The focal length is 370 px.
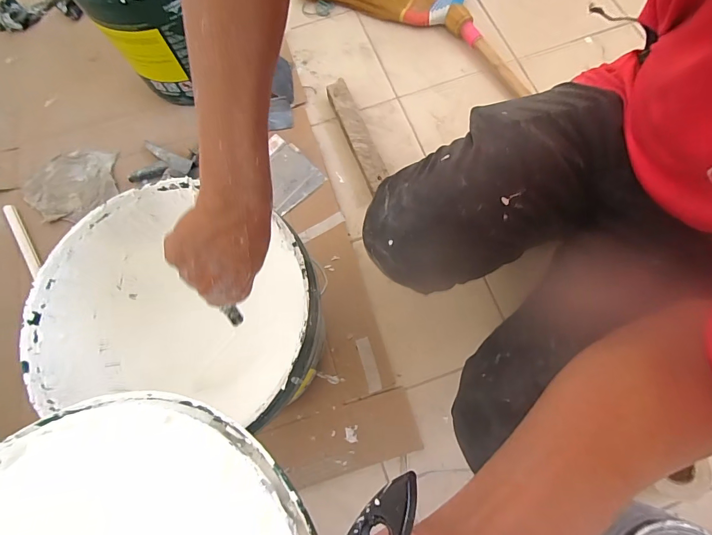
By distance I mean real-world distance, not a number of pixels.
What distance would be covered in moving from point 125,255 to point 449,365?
0.546 metres

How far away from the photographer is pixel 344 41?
3.125ft

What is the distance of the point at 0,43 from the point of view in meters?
1.012

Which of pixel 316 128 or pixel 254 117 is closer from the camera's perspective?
pixel 254 117

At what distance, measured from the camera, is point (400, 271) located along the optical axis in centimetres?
35.3

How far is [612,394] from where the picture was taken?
0.232m

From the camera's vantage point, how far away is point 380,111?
0.862 meters

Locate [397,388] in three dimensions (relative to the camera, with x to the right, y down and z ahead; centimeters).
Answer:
(7.5, 21.9, 66.7)

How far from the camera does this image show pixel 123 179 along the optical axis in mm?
846

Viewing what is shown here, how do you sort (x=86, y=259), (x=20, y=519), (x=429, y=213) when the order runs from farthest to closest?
(x=86, y=259), (x=429, y=213), (x=20, y=519)

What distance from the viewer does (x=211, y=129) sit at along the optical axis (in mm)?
272

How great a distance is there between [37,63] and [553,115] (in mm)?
1272

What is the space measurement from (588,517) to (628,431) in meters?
0.055

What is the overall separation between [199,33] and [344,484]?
64.2cm

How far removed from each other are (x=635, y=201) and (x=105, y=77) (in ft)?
3.911

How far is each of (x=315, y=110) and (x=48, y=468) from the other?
816 mm

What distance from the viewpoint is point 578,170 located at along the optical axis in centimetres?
40.8

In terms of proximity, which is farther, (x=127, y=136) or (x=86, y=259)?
(x=127, y=136)

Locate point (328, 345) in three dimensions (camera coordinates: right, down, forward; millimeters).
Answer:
(-51, 144, 684)

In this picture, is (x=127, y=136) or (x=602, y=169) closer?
(x=602, y=169)

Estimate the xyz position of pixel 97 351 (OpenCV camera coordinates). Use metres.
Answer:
(-0.335, 0.109, 0.476)

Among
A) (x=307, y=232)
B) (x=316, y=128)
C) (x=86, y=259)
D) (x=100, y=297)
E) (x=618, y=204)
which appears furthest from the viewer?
(x=316, y=128)

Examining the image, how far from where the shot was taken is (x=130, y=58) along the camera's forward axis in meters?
0.760
